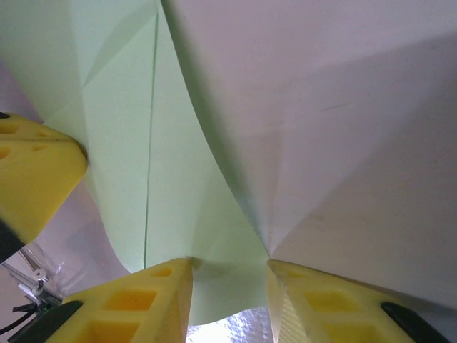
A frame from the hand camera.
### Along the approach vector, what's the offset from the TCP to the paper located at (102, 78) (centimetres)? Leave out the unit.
2.5

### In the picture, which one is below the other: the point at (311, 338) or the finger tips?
the point at (311, 338)

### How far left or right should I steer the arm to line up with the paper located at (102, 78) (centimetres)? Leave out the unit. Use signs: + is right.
-4.2

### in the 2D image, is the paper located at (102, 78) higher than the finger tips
yes

